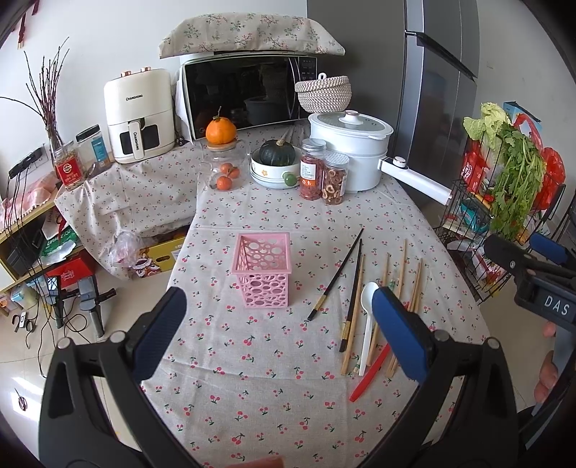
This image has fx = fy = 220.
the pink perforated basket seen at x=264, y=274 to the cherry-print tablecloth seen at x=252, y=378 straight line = 15.0 centimeters
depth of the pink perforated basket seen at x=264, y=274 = 27.3 centimeters
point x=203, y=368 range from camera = 25.4 centimeters
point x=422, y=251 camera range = 41.1 centimeters
